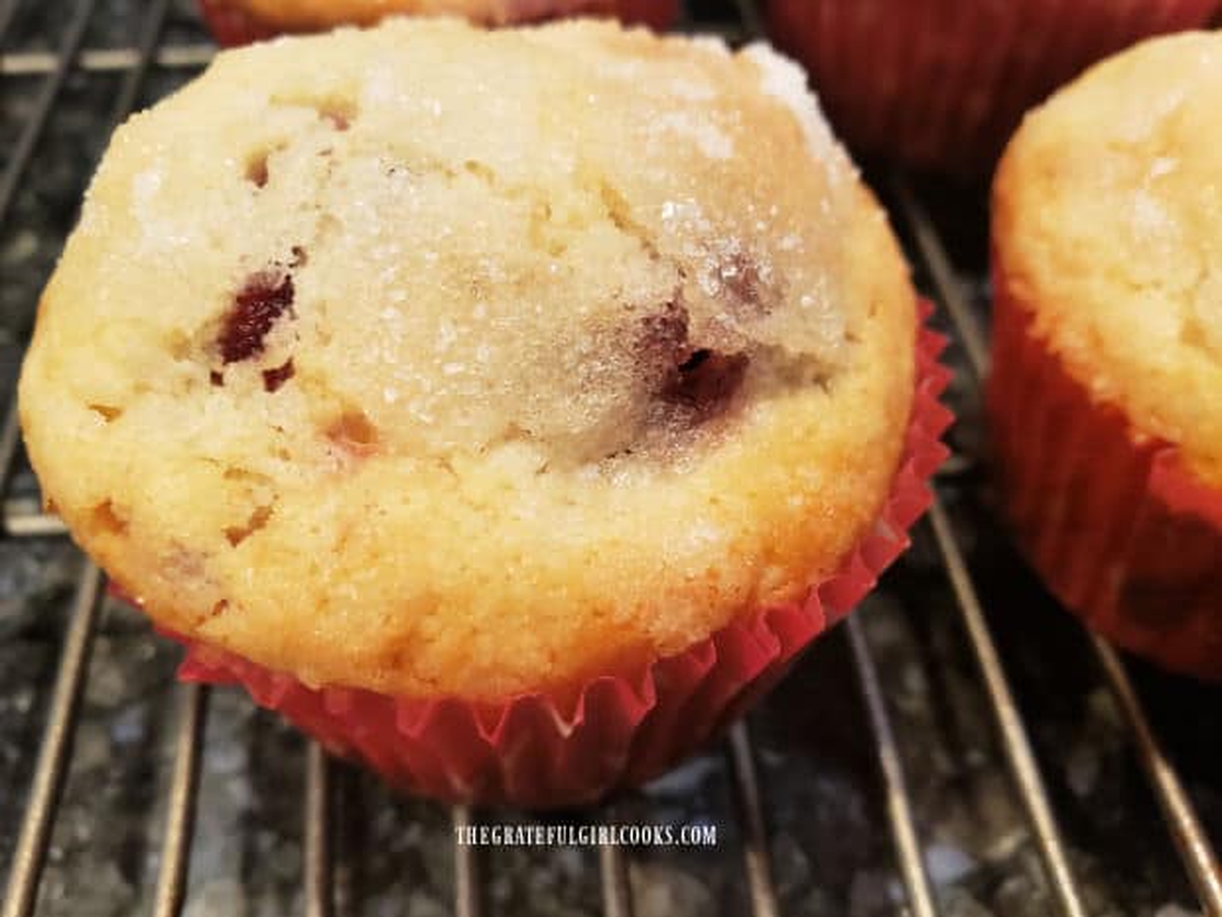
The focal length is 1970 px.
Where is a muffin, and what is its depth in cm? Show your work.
Location: (485, 391)
Edges: (28, 359), (943, 423)
Span in pixels = √((943 − 28)² + (423 − 359)²) = 917 px
True span ≈ 7.1 cm
Distance from the camera = focal length × true span ÷ span in pixels = 1970 × 7.1 ÷ 917 = 15.3 cm
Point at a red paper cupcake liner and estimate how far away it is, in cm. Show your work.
Location: (606, 706)
Edges: (339, 754), (925, 505)
Span in pixels = √((925 − 339)² + (754 − 505)²) = 637 px
True span ≈ 5.0 cm
Distance from the camera = focal length × true span ÷ span in pixels = 1970 × 5.0 ÷ 637 = 15.5 cm
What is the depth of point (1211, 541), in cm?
16.5
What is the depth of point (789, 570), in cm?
15.0
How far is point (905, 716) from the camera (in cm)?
17.7
